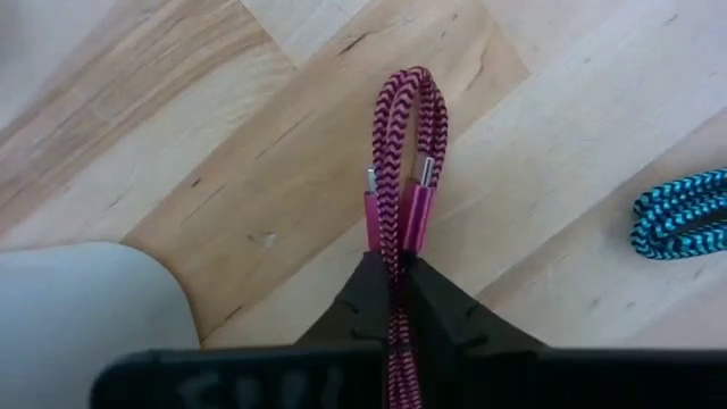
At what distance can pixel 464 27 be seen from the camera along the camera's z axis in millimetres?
98

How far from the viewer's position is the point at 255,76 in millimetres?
100

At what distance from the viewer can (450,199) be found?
0.363ft

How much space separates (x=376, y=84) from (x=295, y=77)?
0.073ft

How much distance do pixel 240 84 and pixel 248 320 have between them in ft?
0.24

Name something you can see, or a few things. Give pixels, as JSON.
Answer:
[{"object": "pink cable", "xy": [390, 170]}]

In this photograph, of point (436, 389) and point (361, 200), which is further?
point (361, 200)

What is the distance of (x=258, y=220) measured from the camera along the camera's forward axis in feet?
0.36

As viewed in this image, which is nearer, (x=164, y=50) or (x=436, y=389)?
(x=436, y=389)

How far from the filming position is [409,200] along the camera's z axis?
0.346 ft

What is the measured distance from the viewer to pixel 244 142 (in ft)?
0.34

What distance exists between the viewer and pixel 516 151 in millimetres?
107

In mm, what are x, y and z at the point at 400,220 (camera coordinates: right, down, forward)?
(10, 4, 107)

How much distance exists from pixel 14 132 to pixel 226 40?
66 mm

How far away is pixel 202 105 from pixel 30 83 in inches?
1.83

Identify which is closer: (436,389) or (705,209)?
(436,389)

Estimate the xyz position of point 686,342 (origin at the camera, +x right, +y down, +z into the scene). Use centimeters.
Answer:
(11.1, 4.7, 12.6)

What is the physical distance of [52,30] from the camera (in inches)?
3.77
